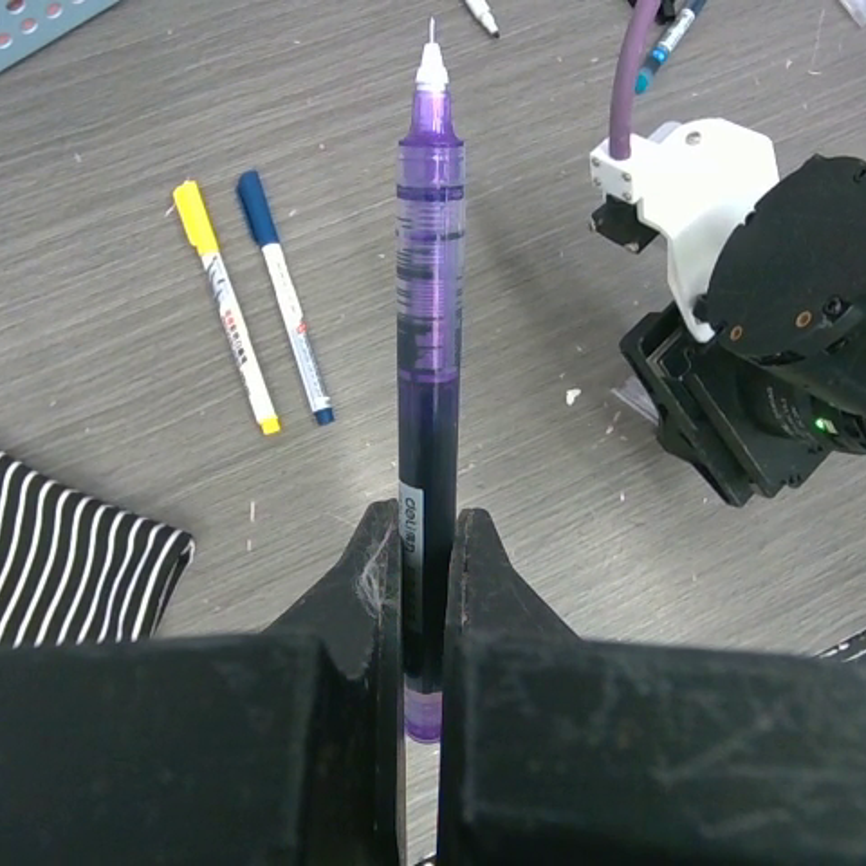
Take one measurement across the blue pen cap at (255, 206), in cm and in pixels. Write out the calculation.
Actual size: about 4.0 cm
Opposite edges: (244, 174), (268, 244)
Size in pixels = sqrt((268 - 244)^2 + (244 - 174)^2) = 74 px
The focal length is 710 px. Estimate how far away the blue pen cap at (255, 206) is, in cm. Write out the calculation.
Distance from the camera = focal length * actual size / size in pixels = 710 * 4.0 / 74 = 38.4 cm
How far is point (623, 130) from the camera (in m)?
0.24
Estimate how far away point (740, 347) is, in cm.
19.3
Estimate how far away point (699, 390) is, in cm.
28.4
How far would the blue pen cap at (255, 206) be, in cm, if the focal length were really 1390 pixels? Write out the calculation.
Distance from the camera = focal length * actual size / size in pixels = 1390 * 4.0 / 74 = 75.1 cm
